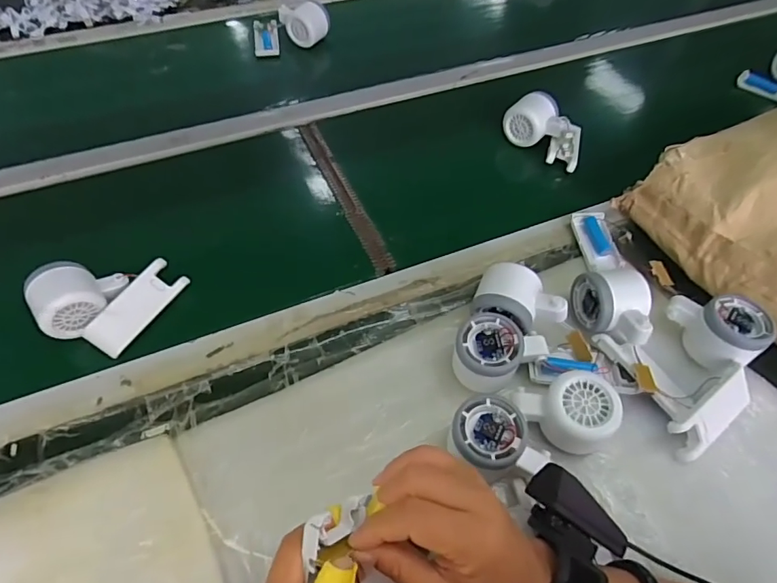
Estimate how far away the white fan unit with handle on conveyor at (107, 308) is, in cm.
47.5
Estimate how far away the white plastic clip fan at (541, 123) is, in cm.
64.4
